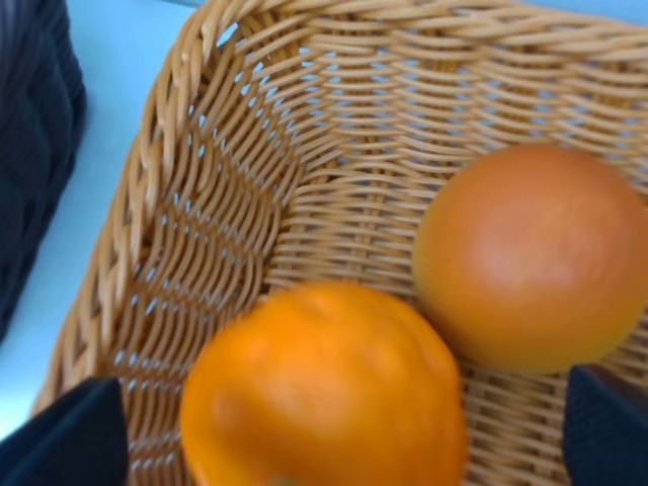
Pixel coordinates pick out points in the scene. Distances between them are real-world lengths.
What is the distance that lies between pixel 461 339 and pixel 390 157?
73 millimetres

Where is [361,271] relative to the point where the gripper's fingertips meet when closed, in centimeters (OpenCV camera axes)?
(0.9, -2.2, 8.8)

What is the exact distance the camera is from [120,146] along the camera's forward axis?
10.15 inches

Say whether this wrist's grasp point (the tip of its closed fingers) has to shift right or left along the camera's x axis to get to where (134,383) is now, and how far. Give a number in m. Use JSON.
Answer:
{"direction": "left", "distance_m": 0.057}

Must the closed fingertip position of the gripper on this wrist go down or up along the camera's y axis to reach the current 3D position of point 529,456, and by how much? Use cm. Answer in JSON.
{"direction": "down", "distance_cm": 3.3}

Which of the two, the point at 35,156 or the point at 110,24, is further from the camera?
the point at 110,24

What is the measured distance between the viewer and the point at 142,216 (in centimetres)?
16.3

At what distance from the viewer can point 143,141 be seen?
0.170 m

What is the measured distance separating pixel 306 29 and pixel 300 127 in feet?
0.114

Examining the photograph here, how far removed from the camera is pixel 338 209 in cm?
21.5

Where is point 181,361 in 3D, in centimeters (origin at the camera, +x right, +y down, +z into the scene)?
(-4.2, 3.4, 18.3)

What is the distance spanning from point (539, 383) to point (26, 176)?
0.182 metres

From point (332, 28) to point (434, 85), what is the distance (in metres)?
0.036

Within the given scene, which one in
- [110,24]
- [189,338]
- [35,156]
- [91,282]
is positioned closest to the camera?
[91,282]

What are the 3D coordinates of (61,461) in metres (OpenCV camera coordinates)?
(-0.040, 0.033, 0.095)

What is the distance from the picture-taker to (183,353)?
18.3 cm

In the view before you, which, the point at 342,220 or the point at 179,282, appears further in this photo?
the point at 342,220

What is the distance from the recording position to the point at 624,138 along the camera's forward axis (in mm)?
183

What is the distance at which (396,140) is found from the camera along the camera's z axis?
0.691 ft

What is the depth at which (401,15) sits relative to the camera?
172mm

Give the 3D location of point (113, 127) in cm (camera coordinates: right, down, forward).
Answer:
(-8.9, -5.1, 26.1)

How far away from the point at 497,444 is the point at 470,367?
0.025 metres

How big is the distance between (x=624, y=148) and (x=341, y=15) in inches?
3.68

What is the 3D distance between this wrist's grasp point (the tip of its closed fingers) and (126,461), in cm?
4.5

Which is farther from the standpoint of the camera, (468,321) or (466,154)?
(466,154)

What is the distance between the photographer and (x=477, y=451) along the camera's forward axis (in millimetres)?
192

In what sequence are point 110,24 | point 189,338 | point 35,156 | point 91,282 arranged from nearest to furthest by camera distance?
point 91,282, point 189,338, point 35,156, point 110,24
